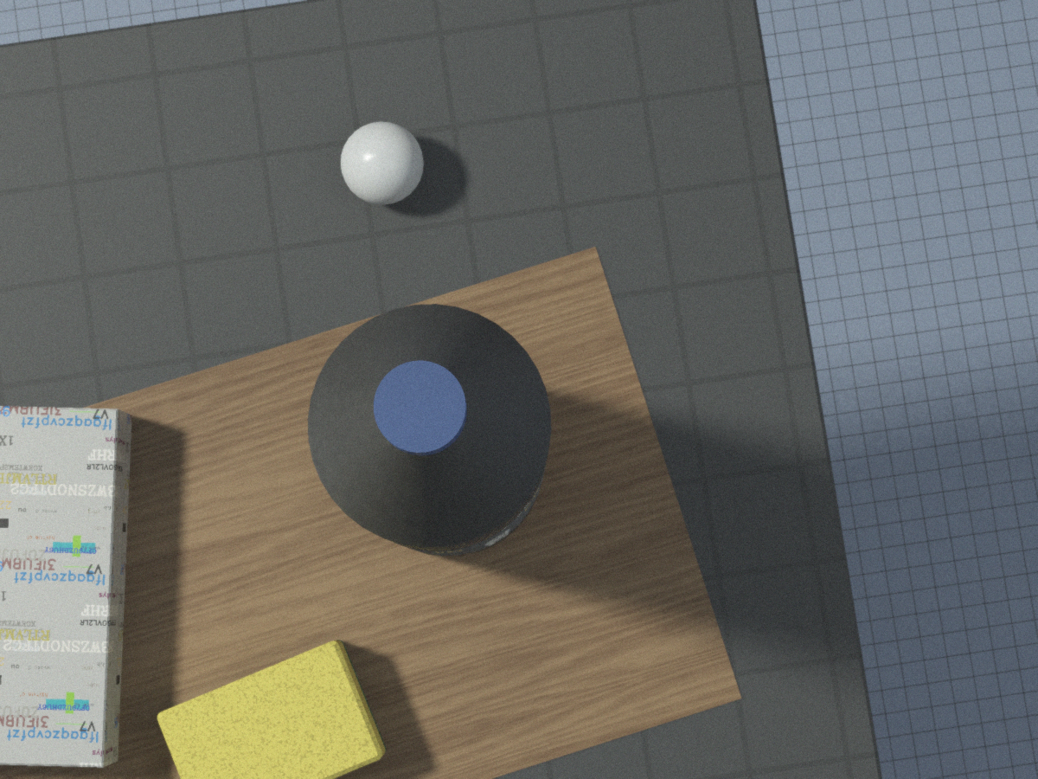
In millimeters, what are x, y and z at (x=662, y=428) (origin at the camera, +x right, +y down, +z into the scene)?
(67, 18, 1014)

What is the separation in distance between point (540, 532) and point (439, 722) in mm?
99

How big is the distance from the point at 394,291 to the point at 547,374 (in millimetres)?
83

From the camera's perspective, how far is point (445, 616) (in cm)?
100.5

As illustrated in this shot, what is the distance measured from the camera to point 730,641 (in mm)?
1005

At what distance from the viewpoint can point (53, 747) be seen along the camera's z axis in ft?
3.16

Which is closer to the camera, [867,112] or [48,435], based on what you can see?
[48,435]

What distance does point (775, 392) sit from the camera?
1016 millimetres

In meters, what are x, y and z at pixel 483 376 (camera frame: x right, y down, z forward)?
(-0.012, -0.004, 0.745)

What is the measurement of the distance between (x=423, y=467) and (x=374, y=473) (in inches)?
0.90

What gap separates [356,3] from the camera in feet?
3.39

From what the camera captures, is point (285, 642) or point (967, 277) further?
point (967, 277)

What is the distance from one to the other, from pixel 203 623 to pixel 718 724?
24.3 centimetres

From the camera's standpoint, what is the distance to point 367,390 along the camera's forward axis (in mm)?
739

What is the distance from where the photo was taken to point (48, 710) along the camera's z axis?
3.167 ft

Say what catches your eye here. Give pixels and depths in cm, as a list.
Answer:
- ball (381,163): 98.7 cm

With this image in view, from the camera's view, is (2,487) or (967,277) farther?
(967,277)

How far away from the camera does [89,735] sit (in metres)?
0.96
